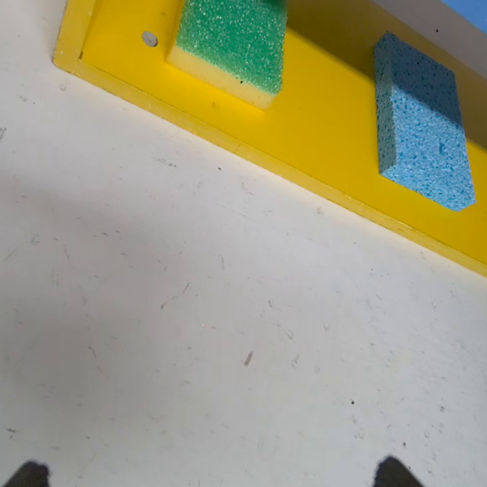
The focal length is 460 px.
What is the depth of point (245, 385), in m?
0.228
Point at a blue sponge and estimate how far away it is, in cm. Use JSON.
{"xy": [422, 132], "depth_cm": 32.7}
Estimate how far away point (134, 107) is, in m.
0.258
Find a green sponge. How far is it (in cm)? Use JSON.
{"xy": [226, 49], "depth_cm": 26.0}
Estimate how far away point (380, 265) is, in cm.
30.1
